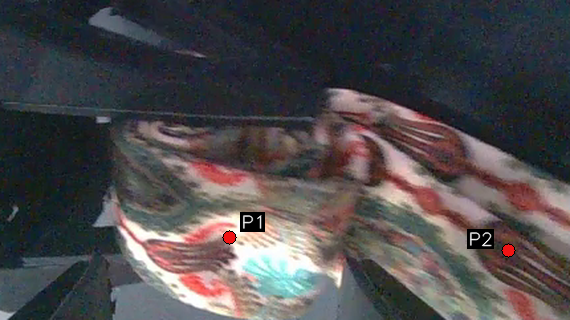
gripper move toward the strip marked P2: Right by 1.9 inches, then up by 0.5 inches, then back by 0.1 inches.
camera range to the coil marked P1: 3.9 inches.
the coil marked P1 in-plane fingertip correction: Right by 0.0 inches, then up by 0.2 inches.
